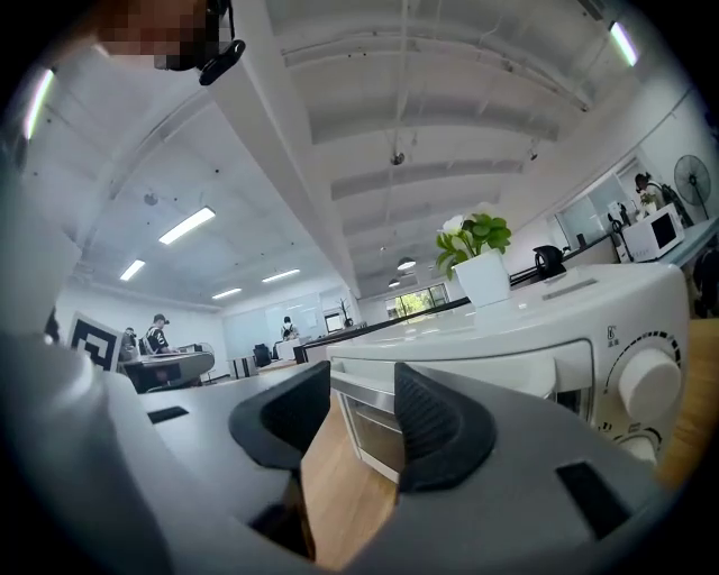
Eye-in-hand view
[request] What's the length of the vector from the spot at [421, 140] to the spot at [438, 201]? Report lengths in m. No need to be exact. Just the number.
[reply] 2.4
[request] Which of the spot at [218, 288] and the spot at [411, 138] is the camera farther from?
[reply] spot at [218, 288]
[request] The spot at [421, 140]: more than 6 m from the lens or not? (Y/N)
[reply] N.
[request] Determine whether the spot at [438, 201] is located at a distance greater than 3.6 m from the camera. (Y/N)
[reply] Y.
